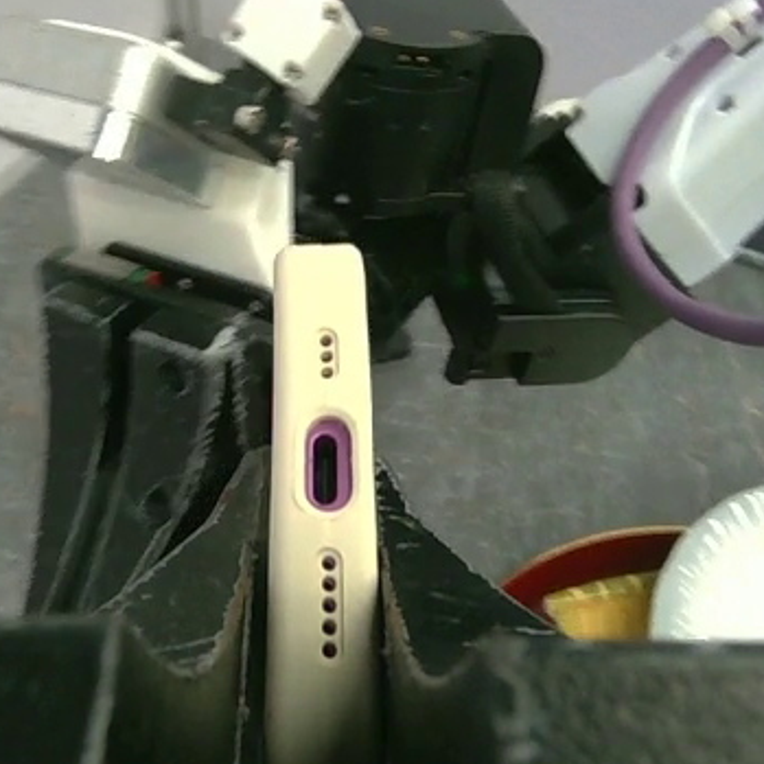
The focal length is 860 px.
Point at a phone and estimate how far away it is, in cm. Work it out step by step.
Location: (322, 550)
Edge pixels: (268, 546), (377, 546)
Span in pixels = 377 - 268 = 109 px
Actual span ≈ 1.2 cm
Depth = focal length · actual span / span in pixels = 860 · 1.2 / 109 = 9.5 cm
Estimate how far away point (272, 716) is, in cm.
8.7
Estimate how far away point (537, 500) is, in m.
0.474
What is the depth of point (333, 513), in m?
0.093
